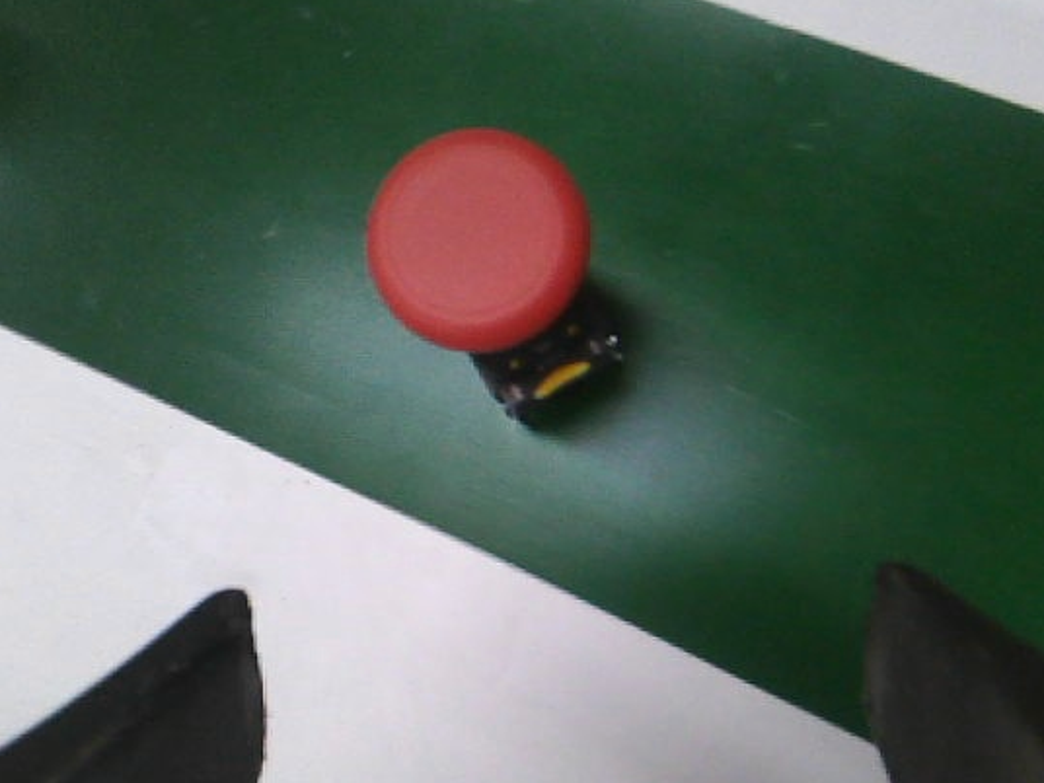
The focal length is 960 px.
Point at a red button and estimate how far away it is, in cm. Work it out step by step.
Location: (478, 219)
Endpoints: (479, 129), (479, 351)
Size in pixels = 351 − 129 = 222 px
Real size ≈ 3.9 cm
Distance from the camera = focal length × real size / size in pixels = 960 × 3.9 / 222 = 16.9 cm
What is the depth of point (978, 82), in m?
0.300
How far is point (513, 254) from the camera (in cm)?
16.2
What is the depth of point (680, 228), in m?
0.230
